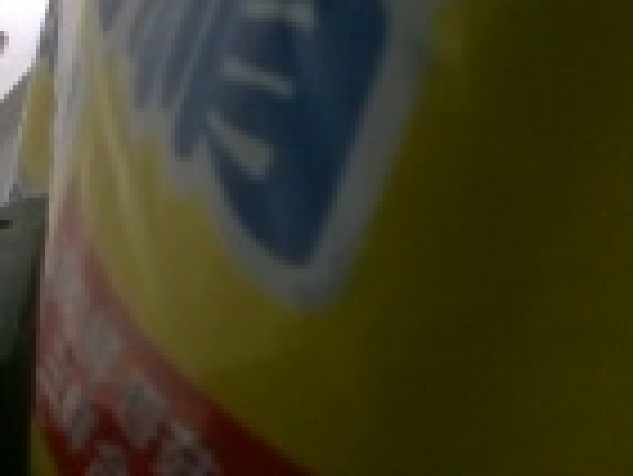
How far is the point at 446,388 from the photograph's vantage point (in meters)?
0.055

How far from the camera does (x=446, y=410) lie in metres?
0.056

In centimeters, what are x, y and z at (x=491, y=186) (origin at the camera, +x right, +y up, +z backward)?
(0.8, 0.3, -5.2)

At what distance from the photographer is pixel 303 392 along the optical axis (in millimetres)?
57

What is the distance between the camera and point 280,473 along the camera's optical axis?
0.059m

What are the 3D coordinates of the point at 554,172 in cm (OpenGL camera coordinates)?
(1.1, 0.3, -5.1)

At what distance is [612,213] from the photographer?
5.2 cm

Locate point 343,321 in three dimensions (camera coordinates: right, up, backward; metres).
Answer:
(0.001, -0.005, -0.055)

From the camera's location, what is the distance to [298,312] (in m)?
0.056

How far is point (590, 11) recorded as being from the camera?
0.049 m

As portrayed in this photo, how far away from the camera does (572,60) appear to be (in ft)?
0.162

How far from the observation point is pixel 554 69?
0.049 meters
